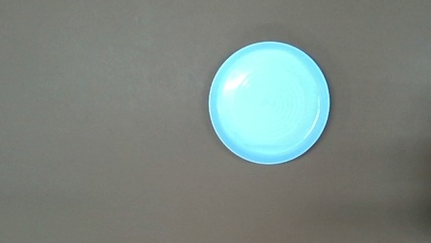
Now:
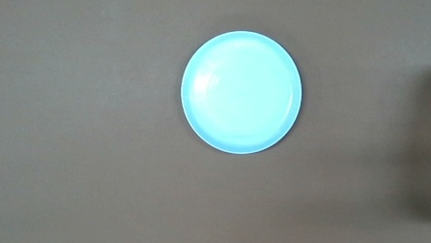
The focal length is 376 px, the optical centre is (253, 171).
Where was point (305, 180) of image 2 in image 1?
[329, 193]
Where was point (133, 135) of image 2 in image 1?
[161, 139]
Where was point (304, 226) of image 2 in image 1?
[326, 239]
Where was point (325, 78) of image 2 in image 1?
[354, 91]
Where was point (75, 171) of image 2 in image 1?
[104, 173]
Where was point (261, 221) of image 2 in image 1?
[282, 231]
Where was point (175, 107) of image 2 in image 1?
[202, 115]
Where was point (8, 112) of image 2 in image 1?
[43, 113]
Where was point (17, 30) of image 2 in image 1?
[56, 34]
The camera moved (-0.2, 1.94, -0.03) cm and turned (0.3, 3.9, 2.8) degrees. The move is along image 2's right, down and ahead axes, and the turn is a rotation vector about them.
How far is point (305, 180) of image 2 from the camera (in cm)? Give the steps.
Same point in image 1: (329, 193)
Lens distortion: small
Corrected for the turn = (329, 193) rotated by (-0.3, -3.9, -2.8) degrees = (304, 192)
Parallax in y = 192 − 180 = 12 px
Pixels from centre = 192 − 171 = 21 px
Depth = (focal length × move down − pixels from centre × move ahead) ÷ parallax = (376 × 1.94 − 21 × (-0.03)) ÷ 12 = (729.44 − (-0.63)) ÷ 12 = 730.07 ÷ 12 = 60.8 cm
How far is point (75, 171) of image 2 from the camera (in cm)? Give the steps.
Same point in image 1: (104, 173)
Lens distortion: small
Corrected for the turn = (104, 173) rotated by (-0.3, -3.9, -2.8) degrees = (74, 183)
Parallax in y = 183 − 171 = 12 px
Pixels from centre = 183 − 171 = 12 px
Depth = (focal length × move down − pixels from centre × move ahead) ÷ parallax = (376 × 1.94 − 12 × (-0.03)) ÷ 12 = (729.44 − (-0.36)) ÷ 12 = 729.8 ÷ 12 = 60.8 cm
